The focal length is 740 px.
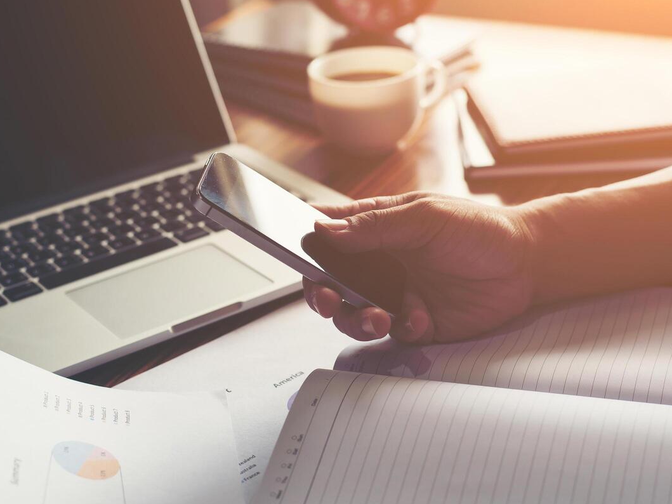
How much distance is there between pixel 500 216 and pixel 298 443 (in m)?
0.25

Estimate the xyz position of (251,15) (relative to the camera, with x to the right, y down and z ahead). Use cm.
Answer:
(-12, -35, 110)

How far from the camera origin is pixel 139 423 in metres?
0.48

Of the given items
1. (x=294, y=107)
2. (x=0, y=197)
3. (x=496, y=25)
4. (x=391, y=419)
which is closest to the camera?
(x=391, y=419)

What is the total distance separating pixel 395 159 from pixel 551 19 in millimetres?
863

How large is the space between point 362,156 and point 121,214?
28cm

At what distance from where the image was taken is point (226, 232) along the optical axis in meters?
0.69

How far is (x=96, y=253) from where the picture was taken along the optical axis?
0.66 m

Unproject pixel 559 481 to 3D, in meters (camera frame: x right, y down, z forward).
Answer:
(0.12, 0.12, 0.40)

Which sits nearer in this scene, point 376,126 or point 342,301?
point 342,301

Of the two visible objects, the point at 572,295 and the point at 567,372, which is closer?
the point at 567,372

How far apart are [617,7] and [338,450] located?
1270 mm

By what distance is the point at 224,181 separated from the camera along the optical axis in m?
0.53

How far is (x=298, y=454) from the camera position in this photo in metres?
0.45

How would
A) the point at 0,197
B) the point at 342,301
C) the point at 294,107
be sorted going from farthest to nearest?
the point at 294,107
the point at 0,197
the point at 342,301

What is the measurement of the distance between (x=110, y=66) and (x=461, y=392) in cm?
51

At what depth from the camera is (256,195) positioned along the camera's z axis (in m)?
0.54

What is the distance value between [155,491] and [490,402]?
20 centimetres

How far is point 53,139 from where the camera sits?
2.44 ft

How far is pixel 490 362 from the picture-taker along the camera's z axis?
1.67 feet

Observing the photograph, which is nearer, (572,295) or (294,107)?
(572,295)

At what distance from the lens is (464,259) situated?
1.87ft

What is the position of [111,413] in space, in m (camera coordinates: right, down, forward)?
(-0.14, 0.10, 0.48)
